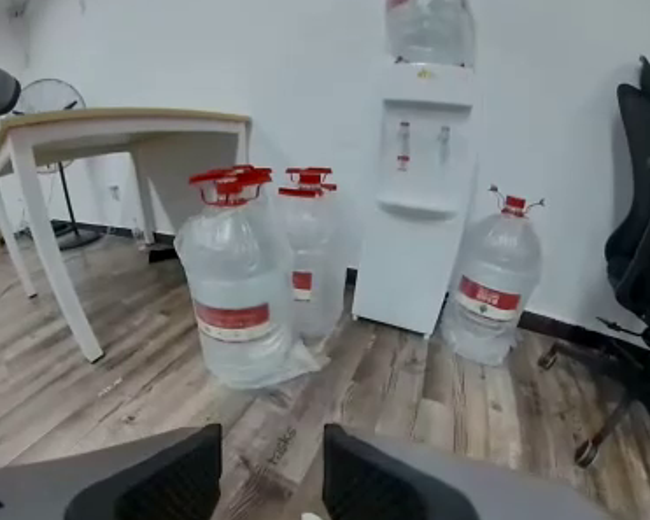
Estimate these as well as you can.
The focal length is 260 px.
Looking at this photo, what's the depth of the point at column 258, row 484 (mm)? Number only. 390
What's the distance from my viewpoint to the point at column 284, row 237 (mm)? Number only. 635
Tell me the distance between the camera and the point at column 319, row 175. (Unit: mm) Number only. 764
